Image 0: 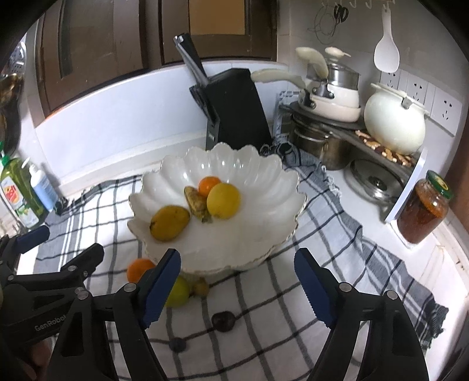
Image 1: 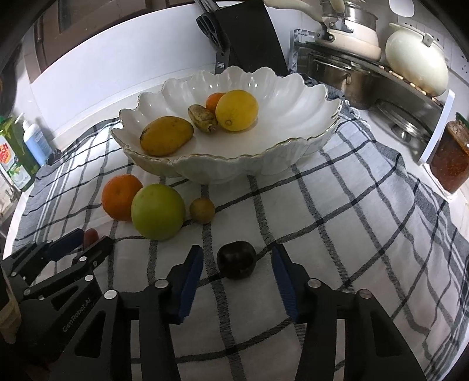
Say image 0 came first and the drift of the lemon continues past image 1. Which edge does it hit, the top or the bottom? the top
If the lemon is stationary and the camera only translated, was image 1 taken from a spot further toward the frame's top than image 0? no
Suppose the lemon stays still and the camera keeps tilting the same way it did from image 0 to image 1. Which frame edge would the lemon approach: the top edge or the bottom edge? the top edge
